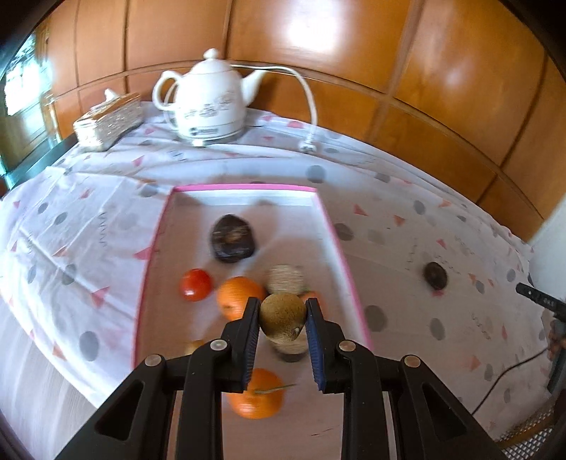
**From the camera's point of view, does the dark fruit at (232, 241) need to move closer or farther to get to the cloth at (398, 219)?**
farther

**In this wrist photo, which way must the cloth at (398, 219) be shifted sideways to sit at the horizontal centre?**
left

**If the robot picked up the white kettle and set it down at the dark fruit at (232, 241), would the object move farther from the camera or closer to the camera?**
closer

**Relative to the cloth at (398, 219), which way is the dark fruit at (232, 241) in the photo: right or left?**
left

